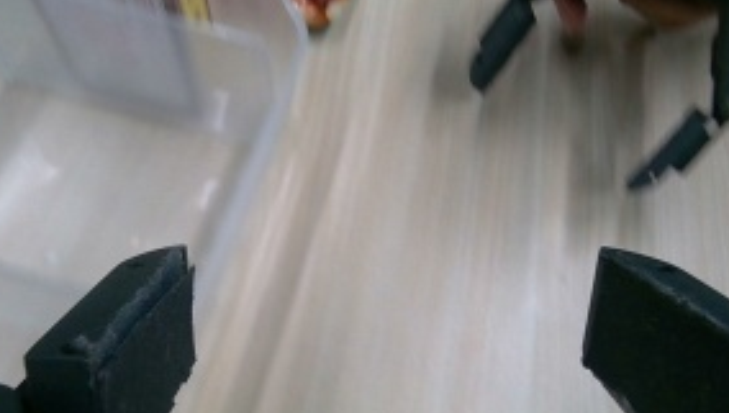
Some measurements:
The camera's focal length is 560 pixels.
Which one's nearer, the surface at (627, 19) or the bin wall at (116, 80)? The bin wall at (116, 80) sits closer.
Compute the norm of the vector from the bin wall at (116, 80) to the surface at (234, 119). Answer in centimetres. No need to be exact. I'd say 5 centimetres.
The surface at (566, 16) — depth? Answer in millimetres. Approximately 263 millimetres.
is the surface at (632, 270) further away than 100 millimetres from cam Nope.
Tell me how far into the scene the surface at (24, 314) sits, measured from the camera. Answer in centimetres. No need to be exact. 19 centimetres.
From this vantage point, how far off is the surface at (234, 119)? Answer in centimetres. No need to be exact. The camera is 24 centimetres from the surface at (234, 119).
